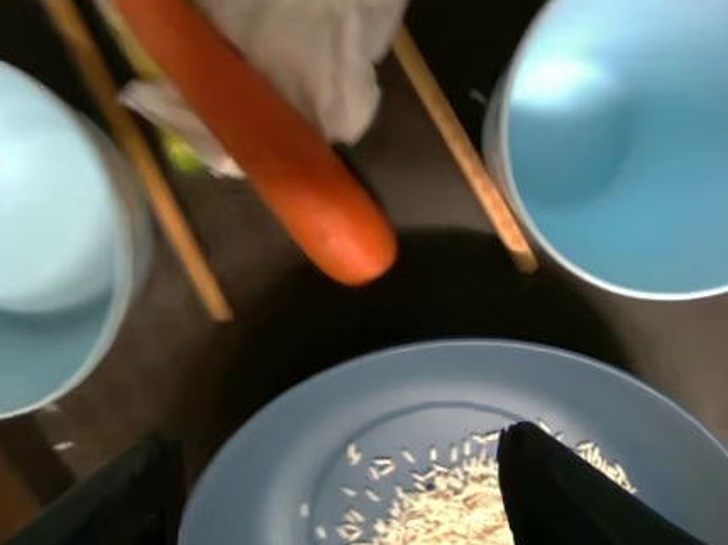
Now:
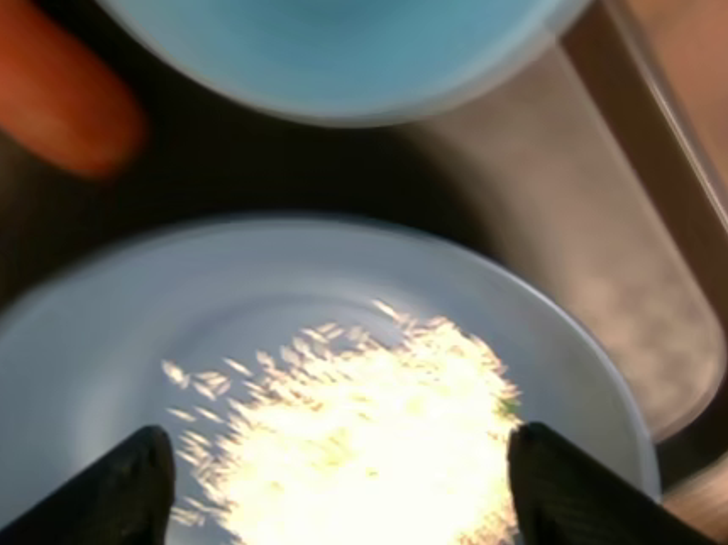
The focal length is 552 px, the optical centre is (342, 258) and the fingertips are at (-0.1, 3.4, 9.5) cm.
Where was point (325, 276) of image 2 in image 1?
[505, 391]
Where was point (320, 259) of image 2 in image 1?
[507, 379]
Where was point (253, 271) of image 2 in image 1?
[447, 380]
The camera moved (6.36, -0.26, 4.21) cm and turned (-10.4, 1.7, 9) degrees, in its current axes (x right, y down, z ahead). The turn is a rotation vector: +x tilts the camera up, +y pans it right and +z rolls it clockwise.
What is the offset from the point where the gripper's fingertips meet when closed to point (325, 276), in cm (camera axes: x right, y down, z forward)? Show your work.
In image 1: (505, 391)
Lens distortion: small
With the camera's turn undone = (505, 391) rotated by (10.4, -1.7, -9) degrees = (494, 263)
Disparity in x = 494 - 325 = 169 px
Pixels from centre = 494 - 342 = 152 px
Depth = (focal length * move right - pixels from centre * move ahead) / disparity = (552 * 6.36 - 152 * 4.21) / 169 = (3510.72 - 639.92) / 169 = 2870.8 / 169 = 17.0 cm
Right of the camera = (x - centre x) * depth / focal length = (325 - 342) * 17.0 / 552 = -0.5 cm
Down from the camera = (y - centre y) * depth / focal length = (276 - 258) * 17.0 / 552 = 0.6 cm
From the fingertips = (right, down, depth) - fingertips = (-0.5, 0.6, 17.0) - (-0.1, 3.4, 9.5) = (-0.4, -2.8, 7.5) cm
Would the fingertips close on that exact spot? no
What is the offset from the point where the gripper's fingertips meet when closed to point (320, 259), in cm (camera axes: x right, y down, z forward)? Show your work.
In image 1: (507, 379)
Lens distortion: small
With the camera's turn undone = (507, 379) rotated by (10.4, -1.7, -9) degrees = (495, 252)
Disparity in x = 495 - 320 = 175 px
Pixels from centre = 495 - 342 = 153 px
Depth = (focal length * move right - pixels from centre * move ahead) / disparity = (552 * 6.36 - 153 * 4.21) / 175 = (3510.72 - 644.13) / 175 = 2866.59 / 175 = 16.4 cm
Right of the camera = (x - centre x) * depth / focal length = (320 - 342) * 16.4 / 552 = -0.7 cm
Down from the camera = (y - centre y) * depth / focal length = (259 - 258) * 16.4 / 552 = 0.0 cm
From the fingertips = (right, down, depth) - fingertips = (-0.7, 0.0, 16.4) - (-0.1, 3.4, 9.5) = (-0.6, -3.4, 6.9) cm
Would the fingertips close on that exact spot? no
